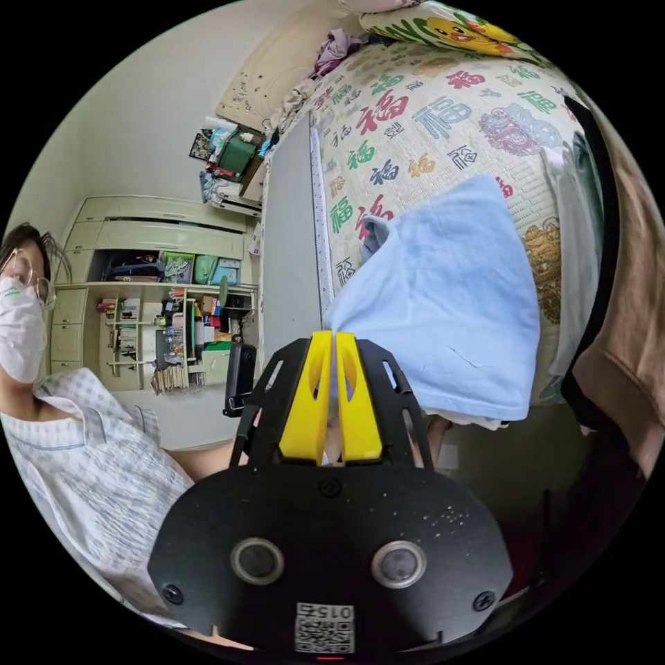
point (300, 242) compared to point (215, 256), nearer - point (300, 242)
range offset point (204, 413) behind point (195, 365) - 0.30 meters
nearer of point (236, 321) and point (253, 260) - point (253, 260)
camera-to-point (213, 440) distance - 2.27 meters
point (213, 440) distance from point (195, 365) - 1.21 meters
